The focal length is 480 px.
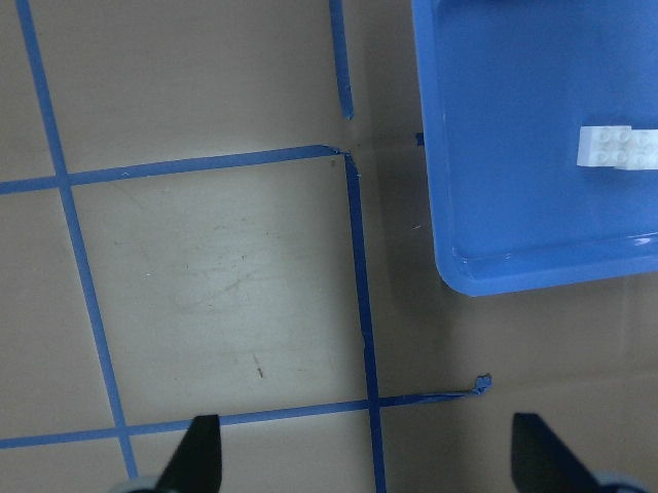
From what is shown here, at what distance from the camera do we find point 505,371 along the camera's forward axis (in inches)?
17.63

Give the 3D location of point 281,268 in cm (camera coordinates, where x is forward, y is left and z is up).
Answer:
(42.0, 4.4, -1.8)

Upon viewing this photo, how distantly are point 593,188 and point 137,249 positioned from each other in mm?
397

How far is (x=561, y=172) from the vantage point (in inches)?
16.00

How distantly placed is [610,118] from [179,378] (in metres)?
0.440

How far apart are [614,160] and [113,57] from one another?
409 mm

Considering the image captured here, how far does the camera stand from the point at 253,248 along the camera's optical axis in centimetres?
41.5

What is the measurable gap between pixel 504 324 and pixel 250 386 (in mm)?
242

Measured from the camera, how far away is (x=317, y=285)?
42.4 centimetres

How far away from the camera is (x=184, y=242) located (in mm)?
412

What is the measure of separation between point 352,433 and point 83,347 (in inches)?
10.29

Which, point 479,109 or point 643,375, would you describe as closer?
point 479,109

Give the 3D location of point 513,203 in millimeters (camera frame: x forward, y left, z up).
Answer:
(412, -157, 39)

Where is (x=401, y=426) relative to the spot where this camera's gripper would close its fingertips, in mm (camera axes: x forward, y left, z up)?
(298, -55, -114)

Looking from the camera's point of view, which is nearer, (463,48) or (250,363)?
(463,48)

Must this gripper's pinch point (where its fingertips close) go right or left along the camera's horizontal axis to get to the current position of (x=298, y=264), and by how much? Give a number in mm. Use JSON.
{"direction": "left", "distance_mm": 41}

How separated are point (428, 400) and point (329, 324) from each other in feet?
0.399

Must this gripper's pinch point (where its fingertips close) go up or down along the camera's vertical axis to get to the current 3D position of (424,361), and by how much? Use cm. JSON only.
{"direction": "down", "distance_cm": 4.7}

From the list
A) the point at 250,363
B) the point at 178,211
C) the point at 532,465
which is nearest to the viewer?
the point at 532,465

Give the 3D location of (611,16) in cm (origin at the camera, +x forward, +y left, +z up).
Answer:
(37.8, -22.3, 18.5)

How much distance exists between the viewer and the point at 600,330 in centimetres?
44.1

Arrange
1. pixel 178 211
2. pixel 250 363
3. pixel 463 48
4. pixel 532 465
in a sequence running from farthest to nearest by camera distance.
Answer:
pixel 250 363 → pixel 178 211 → pixel 463 48 → pixel 532 465

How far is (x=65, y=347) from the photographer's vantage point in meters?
0.431

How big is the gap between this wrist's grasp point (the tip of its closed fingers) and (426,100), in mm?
267

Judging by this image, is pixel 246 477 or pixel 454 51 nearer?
pixel 454 51

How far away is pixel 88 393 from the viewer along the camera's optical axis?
17.41 inches

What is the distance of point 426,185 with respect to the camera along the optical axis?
406mm
